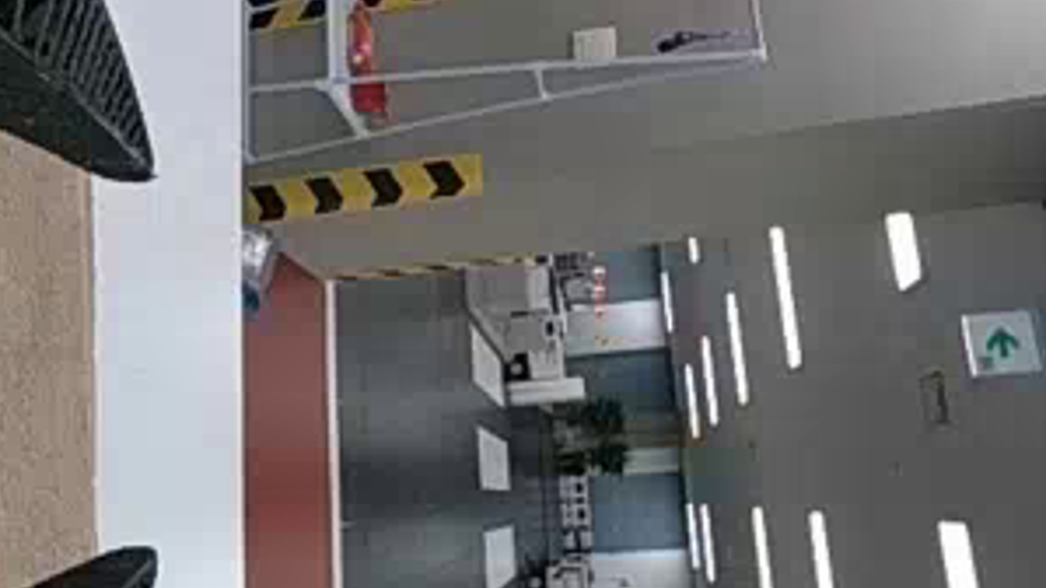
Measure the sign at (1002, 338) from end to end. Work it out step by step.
True size ~ 24.0 cm
Endpoints: (1000, 311), (1006, 377)
Size in pixels = sqrt((1006 - 1000)**2 + (377 - 311)**2) = 66 px
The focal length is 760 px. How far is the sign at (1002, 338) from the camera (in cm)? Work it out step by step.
Depth = focal length * true size / size in pixels = 760 * 24.0 / 66 = 276.4 cm
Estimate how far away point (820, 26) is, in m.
2.098
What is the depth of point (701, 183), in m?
2.371
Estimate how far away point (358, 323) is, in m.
3.800
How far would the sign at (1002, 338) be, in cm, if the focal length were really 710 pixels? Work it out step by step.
Depth = focal length * true size / size in pixels = 710 * 24.0 / 66 = 258.2 cm
